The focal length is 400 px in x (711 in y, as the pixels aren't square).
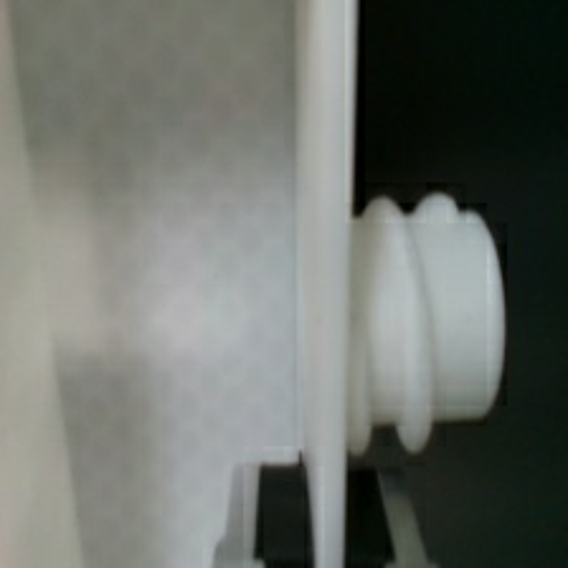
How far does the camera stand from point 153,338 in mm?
114
